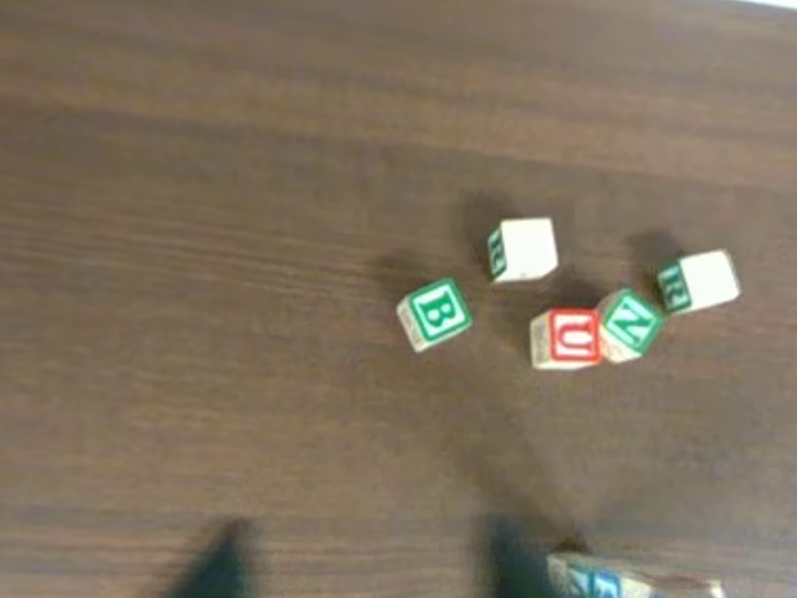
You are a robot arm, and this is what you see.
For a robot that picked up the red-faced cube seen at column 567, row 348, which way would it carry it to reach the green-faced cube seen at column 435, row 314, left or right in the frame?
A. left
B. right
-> A
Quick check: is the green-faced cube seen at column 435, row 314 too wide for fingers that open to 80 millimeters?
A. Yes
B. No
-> B
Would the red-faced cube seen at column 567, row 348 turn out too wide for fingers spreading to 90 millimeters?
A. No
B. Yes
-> A
